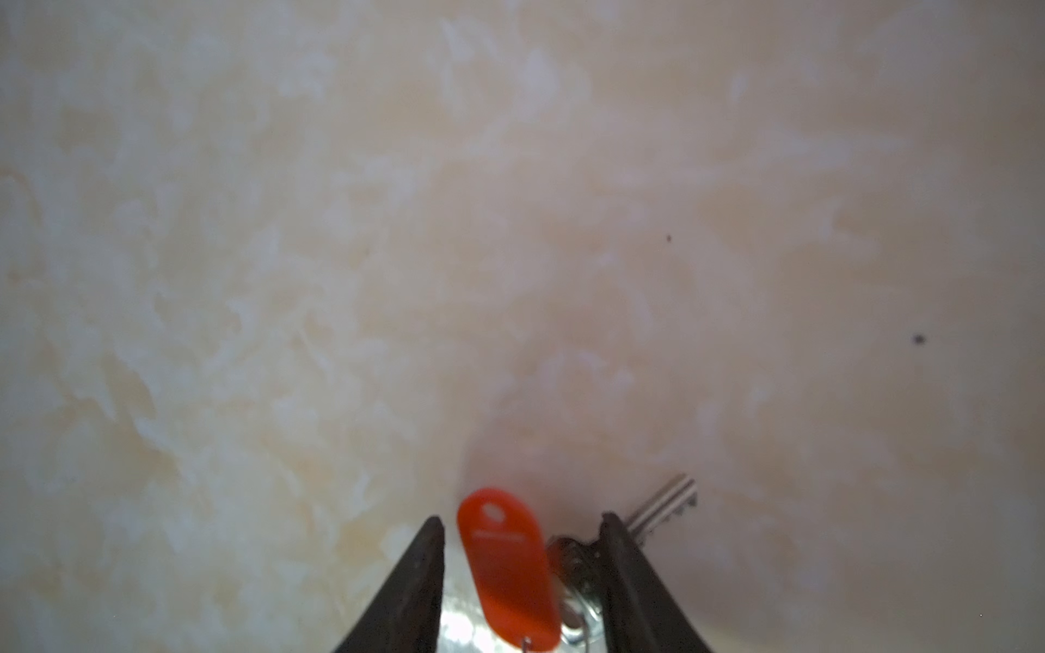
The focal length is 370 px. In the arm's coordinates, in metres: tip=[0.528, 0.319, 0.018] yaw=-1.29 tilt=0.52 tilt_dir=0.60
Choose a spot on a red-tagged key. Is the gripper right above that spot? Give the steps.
Red-tagged key: pixel (506, 565)
Where the gripper would land: (516, 534)
Error right in the picture ≈ -0.002 m
Error up in the picture ≈ -0.008 m
Picture right, in the arm's axes = (cos(yaw), sin(yaw)) = (cos(-1.29), sin(-1.29)) = (0.277, -0.961)
Picture up, in the arm's axes = (-sin(yaw), cos(yaw)) = (0.961, 0.277)
Move = error right × picture right + error up × picture up = -0.002 × (0.277, -0.961) + (-0.008) × (0.961, 0.277) = (-0.008, 0.000) m
New position = tip + move = (0.528, 0.319) + (-0.008, 0.000) = (0.520, 0.319) m
Length of the move = √((-0.008)² + 0.000²) = 0.008 m
Lined up (within 0.02 m)? 0.008 < 0.02, so yes
